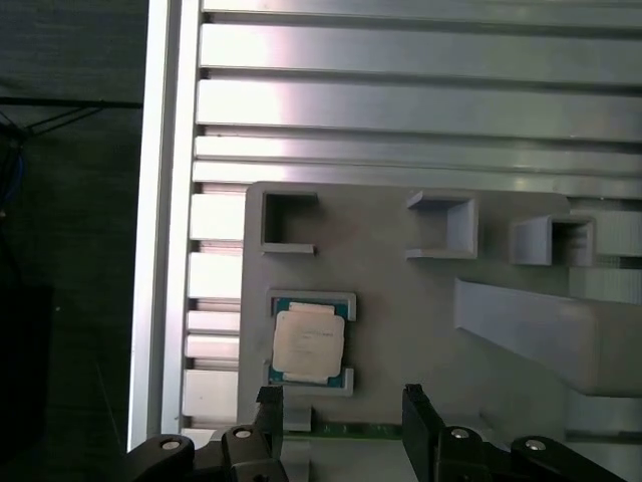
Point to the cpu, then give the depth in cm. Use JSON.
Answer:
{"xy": [309, 342], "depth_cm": 24.9}

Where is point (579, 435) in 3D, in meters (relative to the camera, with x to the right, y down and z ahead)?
(0.178, 0.130, 0.269)

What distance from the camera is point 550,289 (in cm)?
26.6

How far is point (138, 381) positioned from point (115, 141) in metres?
1.050

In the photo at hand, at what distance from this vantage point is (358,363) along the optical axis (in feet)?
0.865

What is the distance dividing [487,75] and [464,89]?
1.8 cm

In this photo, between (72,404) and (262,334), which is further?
(72,404)

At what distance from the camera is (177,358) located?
0.271 metres

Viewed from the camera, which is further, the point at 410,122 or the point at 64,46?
the point at 64,46

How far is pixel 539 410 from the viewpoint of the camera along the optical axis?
263 millimetres

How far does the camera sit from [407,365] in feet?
0.866

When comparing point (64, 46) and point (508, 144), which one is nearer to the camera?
point (508, 144)

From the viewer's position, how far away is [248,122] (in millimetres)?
275

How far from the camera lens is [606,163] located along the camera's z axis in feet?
0.897

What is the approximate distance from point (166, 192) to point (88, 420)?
3.652ft

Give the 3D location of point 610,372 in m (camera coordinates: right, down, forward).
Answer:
(0.092, 0.040, 0.124)

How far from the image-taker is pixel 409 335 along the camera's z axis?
0.264m

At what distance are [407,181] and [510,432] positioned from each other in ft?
0.596
